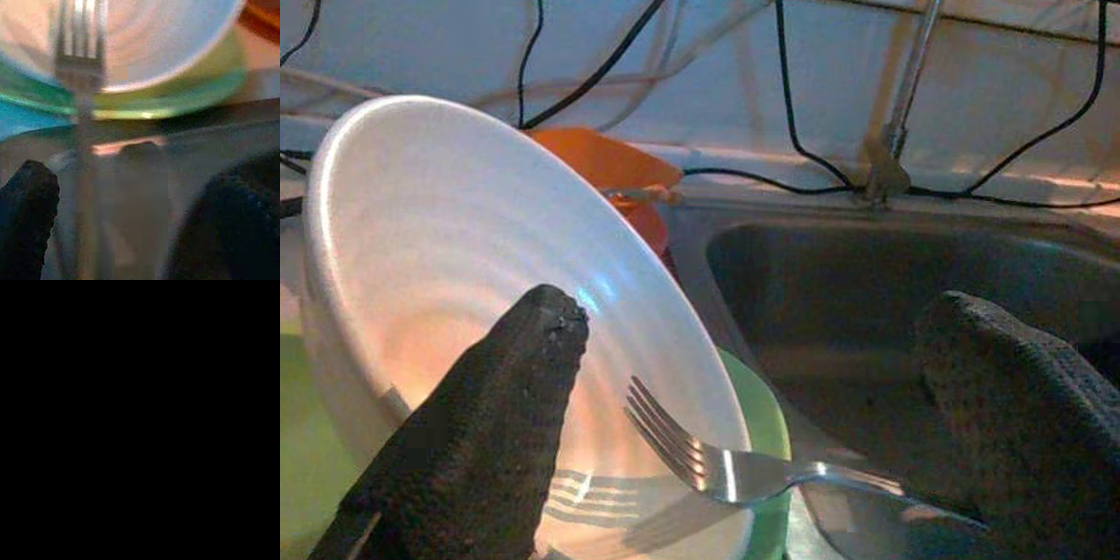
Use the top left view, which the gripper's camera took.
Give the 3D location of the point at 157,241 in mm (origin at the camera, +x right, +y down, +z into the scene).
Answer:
(7, 41, 134)

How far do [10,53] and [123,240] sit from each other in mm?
100

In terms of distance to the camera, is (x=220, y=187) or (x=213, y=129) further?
(x=213, y=129)

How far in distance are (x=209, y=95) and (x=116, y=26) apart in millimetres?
74

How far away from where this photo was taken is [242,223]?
0.086 meters

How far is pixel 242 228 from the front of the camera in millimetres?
86

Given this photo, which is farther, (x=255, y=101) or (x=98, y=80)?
(x=255, y=101)

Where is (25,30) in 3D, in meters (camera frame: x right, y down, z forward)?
(-0.060, -0.057, 0.171)

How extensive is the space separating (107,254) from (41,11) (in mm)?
137

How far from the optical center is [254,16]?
0.284 metres

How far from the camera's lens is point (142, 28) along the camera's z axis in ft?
0.673

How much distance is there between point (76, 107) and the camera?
0.150 meters

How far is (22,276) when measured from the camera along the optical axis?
68mm

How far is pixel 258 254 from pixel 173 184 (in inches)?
3.03

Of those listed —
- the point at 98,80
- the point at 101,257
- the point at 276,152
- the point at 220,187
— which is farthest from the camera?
the point at 276,152

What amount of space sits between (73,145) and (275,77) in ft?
0.504

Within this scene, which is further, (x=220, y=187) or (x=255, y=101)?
(x=255, y=101)

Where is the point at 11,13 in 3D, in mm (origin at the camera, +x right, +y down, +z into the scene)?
(-66, -65, 169)

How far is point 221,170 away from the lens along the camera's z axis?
0.168 meters

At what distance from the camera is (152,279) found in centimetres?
12.4

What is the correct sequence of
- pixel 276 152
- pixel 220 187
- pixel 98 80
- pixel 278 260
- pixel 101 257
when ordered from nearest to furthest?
1. pixel 278 260
2. pixel 220 187
3. pixel 101 257
4. pixel 98 80
5. pixel 276 152

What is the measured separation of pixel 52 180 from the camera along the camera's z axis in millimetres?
93

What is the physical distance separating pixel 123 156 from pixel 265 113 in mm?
96
